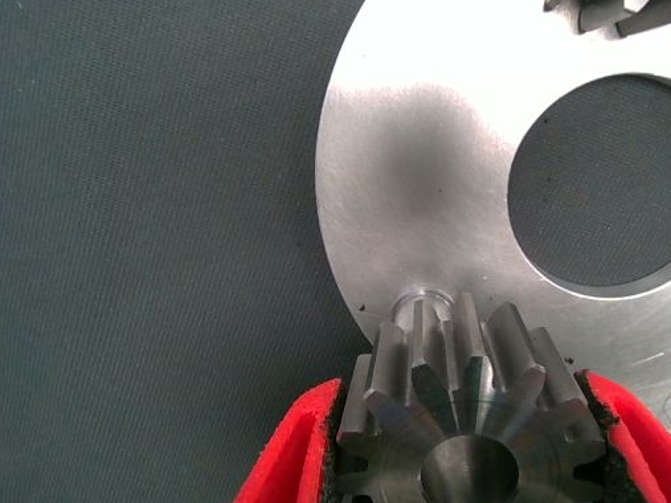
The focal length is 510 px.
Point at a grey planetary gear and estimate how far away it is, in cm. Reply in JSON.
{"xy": [470, 425], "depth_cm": 7.7}
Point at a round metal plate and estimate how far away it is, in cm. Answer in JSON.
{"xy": [453, 61], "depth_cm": 10.1}
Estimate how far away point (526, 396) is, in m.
0.075
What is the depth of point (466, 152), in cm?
10.7
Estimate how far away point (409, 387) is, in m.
0.079
